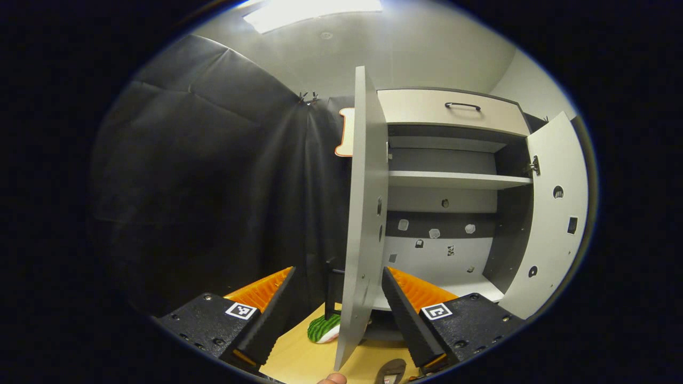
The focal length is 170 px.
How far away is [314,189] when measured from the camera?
3.574ft

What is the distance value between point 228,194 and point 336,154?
69.3cm

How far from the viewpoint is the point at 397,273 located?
0.128 m

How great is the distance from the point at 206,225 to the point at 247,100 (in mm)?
534

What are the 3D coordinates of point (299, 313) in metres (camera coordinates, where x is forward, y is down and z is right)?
(0.908, 0.963, -0.296)

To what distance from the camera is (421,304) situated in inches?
3.08

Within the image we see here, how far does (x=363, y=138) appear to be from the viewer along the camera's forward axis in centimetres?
20.5

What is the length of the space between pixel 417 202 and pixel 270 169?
695 mm

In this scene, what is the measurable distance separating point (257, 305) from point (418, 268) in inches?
32.68

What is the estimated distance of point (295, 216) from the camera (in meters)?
0.993

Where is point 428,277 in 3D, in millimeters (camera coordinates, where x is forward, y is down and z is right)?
(672, 463, 436)

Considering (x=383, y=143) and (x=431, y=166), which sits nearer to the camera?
(x=383, y=143)

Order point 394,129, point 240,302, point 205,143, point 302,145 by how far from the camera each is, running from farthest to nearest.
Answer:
point 302,145 → point 394,129 → point 205,143 → point 240,302

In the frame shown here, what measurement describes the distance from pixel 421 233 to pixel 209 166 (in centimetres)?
88.4

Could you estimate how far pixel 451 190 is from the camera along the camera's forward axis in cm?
65.3

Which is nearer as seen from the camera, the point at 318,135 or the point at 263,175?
the point at 263,175

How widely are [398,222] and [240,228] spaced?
2.242 feet

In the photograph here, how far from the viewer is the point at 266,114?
640mm

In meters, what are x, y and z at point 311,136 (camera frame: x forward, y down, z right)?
(1.095, -0.450, -0.197)

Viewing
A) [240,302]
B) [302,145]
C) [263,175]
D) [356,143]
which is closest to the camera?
[240,302]

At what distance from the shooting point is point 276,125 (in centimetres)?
73.3

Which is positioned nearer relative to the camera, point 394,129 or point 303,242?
point 394,129

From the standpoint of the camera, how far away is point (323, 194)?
106.8cm
